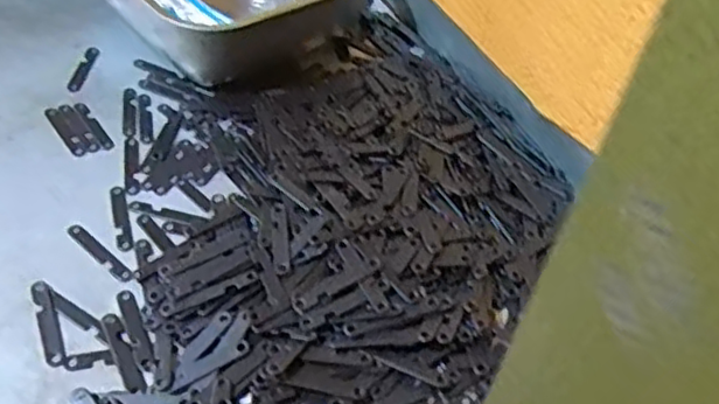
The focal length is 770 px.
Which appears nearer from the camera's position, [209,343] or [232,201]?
[209,343]

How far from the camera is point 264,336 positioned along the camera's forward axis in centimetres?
38.4

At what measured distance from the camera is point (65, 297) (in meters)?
0.399

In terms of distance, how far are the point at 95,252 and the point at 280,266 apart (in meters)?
0.105

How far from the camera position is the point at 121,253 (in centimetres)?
42.4

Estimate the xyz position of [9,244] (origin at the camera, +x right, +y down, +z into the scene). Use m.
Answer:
(-0.191, 0.023, 0.421)

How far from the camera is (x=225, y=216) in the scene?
1.465 feet

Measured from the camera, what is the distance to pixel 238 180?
0.468 metres

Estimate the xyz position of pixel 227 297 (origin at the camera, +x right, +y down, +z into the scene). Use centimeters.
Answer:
(-6.8, 4.9, 39.7)

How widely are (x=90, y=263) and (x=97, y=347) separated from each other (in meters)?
0.056

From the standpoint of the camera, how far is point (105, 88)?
526 mm

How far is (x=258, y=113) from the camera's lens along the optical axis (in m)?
0.512

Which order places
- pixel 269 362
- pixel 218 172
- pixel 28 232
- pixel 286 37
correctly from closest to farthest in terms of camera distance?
pixel 269 362 < pixel 28 232 < pixel 218 172 < pixel 286 37

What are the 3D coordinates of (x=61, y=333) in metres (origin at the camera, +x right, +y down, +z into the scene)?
(-0.147, 0.065, 0.381)

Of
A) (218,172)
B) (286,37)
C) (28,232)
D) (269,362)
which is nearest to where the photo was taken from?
(269,362)

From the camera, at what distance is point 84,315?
0.391 metres

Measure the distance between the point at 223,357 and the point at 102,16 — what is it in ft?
1.078

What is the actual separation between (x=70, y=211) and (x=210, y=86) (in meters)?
0.137

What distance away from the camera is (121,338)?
38.3 centimetres

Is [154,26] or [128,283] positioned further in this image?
[154,26]

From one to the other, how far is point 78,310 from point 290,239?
4.50 inches

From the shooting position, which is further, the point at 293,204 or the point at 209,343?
the point at 293,204

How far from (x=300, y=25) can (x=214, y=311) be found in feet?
0.740
